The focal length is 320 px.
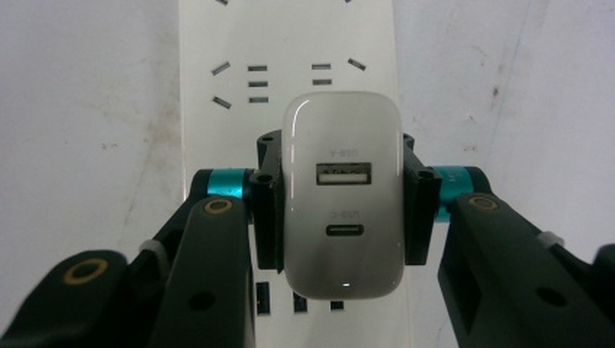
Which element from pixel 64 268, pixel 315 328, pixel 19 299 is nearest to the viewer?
pixel 64 268

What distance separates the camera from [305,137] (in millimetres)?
88

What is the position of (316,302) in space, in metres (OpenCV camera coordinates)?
(0.004, 0.049, 0.120)

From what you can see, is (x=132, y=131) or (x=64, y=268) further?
(x=132, y=131)

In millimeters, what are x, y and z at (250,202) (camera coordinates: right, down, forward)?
(-16, 8, 88)

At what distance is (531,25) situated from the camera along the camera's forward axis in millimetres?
162

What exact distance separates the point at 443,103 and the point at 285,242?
0.114 meters

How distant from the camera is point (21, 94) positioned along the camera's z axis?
0.148 metres

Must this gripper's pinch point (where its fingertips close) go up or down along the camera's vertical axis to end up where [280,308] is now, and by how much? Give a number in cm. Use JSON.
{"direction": "down", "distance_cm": 4.5}

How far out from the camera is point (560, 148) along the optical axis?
159mm

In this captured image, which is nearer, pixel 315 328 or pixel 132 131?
pixel 315 328

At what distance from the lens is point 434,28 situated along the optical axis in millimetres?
159

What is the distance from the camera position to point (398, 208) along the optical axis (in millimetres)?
88

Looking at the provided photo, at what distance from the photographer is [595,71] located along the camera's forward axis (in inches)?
6.37

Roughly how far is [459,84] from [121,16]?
0.559 ft

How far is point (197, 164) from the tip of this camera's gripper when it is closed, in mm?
53

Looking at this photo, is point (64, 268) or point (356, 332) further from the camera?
point (356, 332)

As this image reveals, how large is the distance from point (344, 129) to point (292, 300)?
0.232ft

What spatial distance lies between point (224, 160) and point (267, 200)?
0.048 m

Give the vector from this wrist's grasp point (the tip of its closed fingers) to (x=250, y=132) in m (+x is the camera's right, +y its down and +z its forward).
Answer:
(-0.031, -0.022, 0.010)

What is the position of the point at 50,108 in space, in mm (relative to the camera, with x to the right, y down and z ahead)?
(-122, -31, 149)

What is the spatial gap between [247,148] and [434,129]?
0.094 m

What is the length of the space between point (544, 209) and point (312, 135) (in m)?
0.139

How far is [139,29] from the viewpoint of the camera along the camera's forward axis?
15.3cm

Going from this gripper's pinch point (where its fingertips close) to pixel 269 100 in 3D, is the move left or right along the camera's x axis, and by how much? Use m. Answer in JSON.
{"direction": "left", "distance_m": 0.024}

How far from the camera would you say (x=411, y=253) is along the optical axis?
0.090 meters

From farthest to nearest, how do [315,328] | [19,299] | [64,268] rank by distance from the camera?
[19,299]
[315,328]
[64,268]
